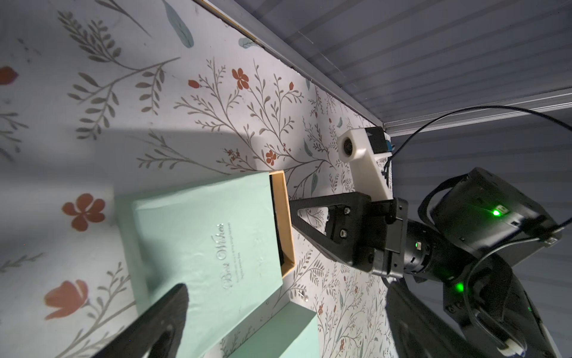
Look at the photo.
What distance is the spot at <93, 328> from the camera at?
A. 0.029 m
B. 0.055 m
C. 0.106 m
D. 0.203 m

C.

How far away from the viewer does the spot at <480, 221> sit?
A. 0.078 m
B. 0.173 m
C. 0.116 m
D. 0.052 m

B.

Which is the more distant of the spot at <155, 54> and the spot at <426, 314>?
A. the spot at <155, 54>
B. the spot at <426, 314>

A.

